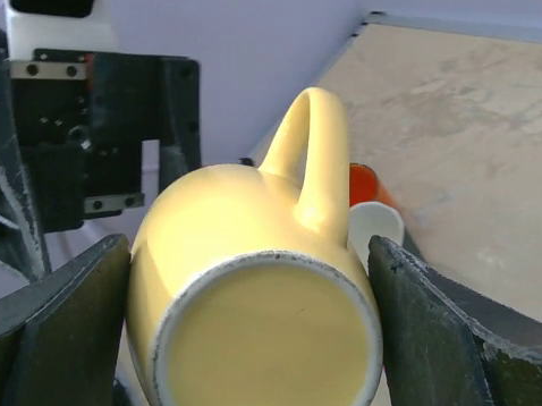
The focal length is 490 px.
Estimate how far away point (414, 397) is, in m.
0.111
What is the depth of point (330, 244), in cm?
11.8
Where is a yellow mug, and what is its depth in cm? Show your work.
Pixel: (255, 324)
Edges: (128, 300), (359, 262)
Size in pixels = sqrt((359 - 128)^2 + (300 - 262)^2) = 234 px
Physical size: about 5.8 cm
Distance = focal length * physical size / size in pixels = 490 * 5.8 / 234 = 12.1 cm
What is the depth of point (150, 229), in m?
0.138
